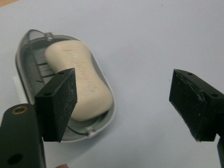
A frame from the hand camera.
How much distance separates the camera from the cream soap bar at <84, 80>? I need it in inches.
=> Looks like 6.5 inches.
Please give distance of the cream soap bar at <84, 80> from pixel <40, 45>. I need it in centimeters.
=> Around 7.5 centimeters, point to point.
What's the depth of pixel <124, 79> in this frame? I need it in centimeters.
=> Looks like 21.9 centimeters.
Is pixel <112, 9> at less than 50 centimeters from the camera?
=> Yes.
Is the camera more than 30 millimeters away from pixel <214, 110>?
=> Yes.
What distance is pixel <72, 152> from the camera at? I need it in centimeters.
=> Maybe 18.4 centimeters.
